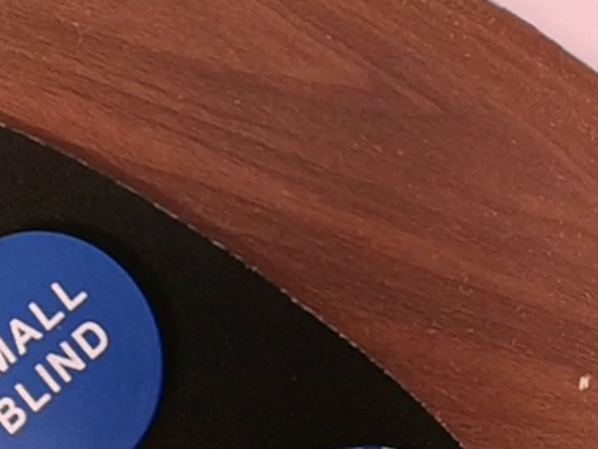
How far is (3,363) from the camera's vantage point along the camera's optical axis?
0.089 meters

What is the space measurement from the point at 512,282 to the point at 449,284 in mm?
18

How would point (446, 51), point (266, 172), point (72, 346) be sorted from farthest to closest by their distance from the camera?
point (446, 51) → point (266, 172) → point (72, 346)

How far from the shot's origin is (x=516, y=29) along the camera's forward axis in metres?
0.147

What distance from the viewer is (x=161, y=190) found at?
0.110 m

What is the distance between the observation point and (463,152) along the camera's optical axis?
13.1cm

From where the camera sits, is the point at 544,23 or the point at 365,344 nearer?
the point at 365,344

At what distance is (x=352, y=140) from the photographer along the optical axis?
12.4 cm

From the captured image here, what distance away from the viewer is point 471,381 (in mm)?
116

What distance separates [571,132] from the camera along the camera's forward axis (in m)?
0.143

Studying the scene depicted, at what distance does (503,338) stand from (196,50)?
0.099 m

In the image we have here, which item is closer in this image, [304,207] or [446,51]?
[304,207]

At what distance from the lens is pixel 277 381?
10.4 centimetres

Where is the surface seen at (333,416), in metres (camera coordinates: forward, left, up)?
(0.104, -0.006, -0.039)

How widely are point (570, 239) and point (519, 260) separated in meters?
0.019

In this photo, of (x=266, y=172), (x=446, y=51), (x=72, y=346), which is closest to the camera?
(x=72, y=346)

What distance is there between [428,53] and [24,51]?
0.331 ft

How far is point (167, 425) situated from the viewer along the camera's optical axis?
0.316ft

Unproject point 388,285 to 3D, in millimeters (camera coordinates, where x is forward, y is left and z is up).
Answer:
(117, -20, -13)

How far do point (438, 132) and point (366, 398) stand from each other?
6.7 cm

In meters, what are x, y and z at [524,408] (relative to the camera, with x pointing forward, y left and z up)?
(0.117, -0.054, -0.045)

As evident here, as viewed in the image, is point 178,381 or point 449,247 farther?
point 449,247

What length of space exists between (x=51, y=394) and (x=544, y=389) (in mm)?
111
